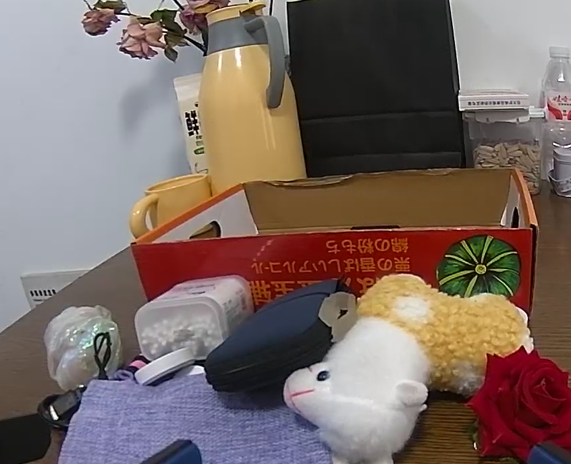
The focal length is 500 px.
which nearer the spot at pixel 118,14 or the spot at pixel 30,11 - The spot at pixel 118,14
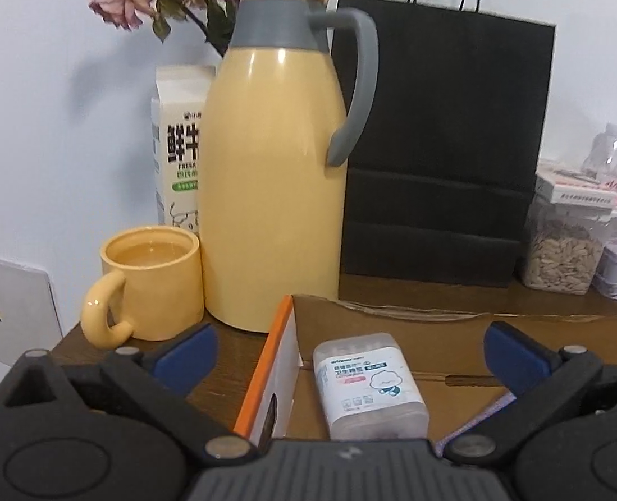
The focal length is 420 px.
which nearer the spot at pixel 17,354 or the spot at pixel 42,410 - The spot at pixel 42,410
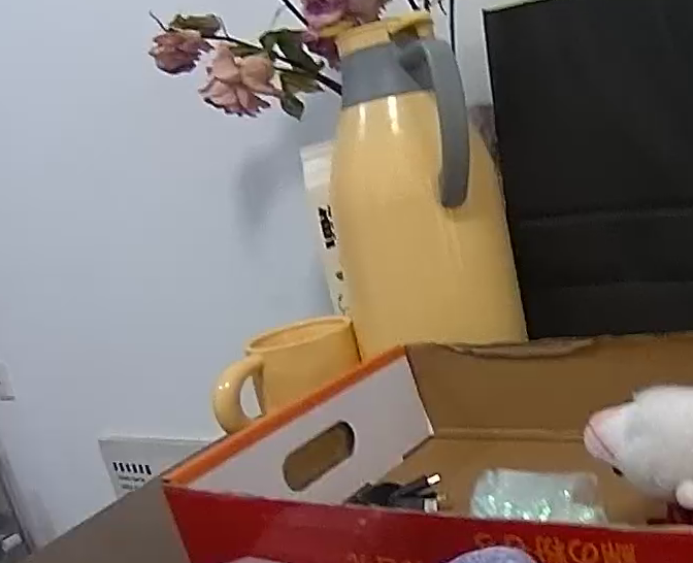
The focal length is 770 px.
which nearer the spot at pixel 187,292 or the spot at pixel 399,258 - The spot at pixel 399,258
